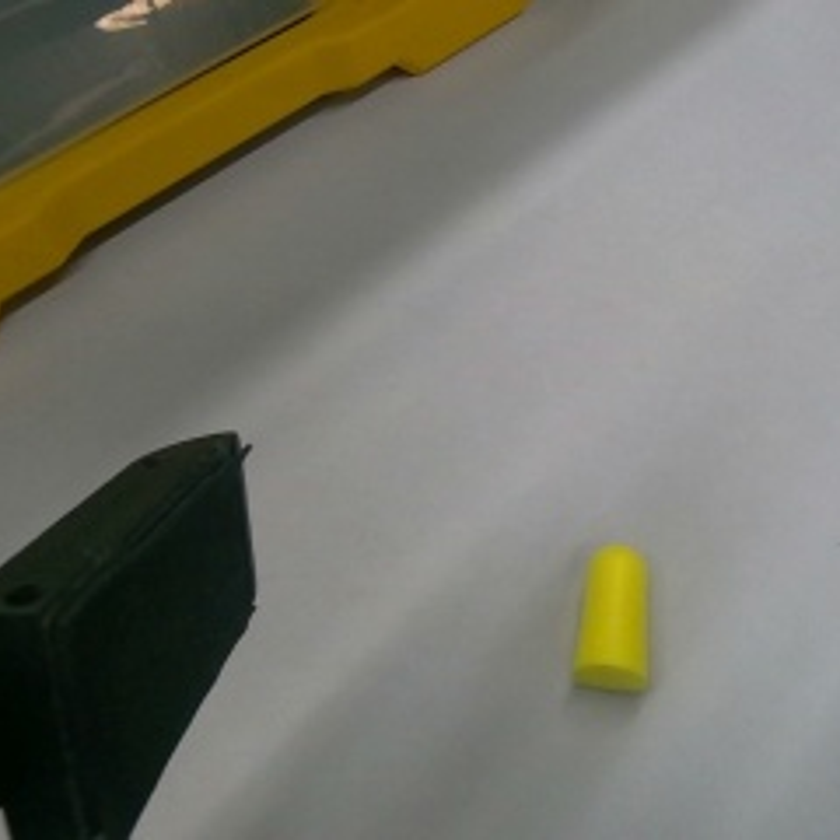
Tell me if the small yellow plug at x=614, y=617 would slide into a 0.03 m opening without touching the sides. Yep.
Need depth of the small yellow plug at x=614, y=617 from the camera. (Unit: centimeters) 13.0 cm.
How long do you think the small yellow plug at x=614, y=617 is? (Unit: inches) 1.0 in.
